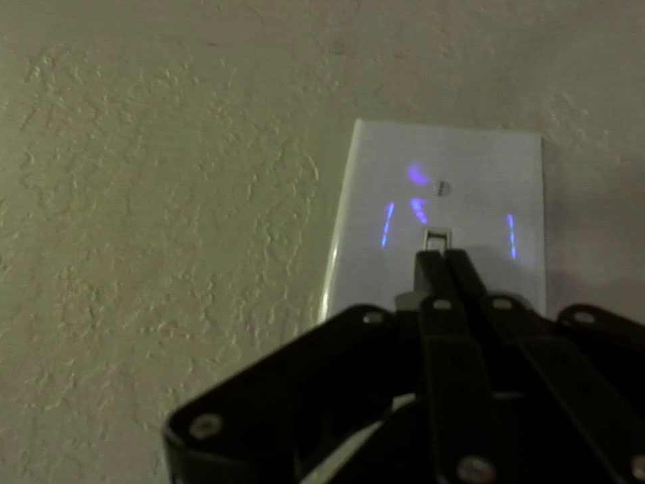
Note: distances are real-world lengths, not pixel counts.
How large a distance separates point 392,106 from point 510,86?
2.17 inches

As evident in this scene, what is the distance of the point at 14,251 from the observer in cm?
21.3

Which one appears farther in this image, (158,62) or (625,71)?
(158,62)

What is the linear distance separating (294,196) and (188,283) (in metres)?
0.055

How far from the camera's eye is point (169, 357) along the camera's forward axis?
0.605ft

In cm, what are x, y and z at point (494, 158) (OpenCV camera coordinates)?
(7.3, -3.5, 20.4)

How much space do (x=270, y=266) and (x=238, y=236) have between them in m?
0.019

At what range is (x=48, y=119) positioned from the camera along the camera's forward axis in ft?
0.802

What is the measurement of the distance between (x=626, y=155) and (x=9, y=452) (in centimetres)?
25.9

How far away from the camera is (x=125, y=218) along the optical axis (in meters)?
0.214

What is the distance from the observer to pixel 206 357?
0.183 meters

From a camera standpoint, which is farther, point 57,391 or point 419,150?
point 419,150

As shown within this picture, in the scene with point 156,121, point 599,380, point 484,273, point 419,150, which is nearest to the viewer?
point 599,380

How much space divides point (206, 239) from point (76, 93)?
0.368 ft

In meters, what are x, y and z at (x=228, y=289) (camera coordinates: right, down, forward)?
(-0.036, 0.018, 0.194)

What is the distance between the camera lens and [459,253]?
161 millimetres

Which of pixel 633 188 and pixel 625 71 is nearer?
pixel 633 188

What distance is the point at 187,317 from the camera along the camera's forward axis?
191 millimetres

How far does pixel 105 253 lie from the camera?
0.208 m

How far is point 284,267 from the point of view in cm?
19.5

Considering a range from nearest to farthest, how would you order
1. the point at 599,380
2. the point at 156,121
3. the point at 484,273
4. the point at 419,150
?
the point at 599,380, the point at 484,273, the point at 419,150, the point at 156,121

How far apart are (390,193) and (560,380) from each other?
0.409ft

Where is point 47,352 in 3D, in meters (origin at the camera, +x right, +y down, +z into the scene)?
(-0.103, 0.041, 0.191)
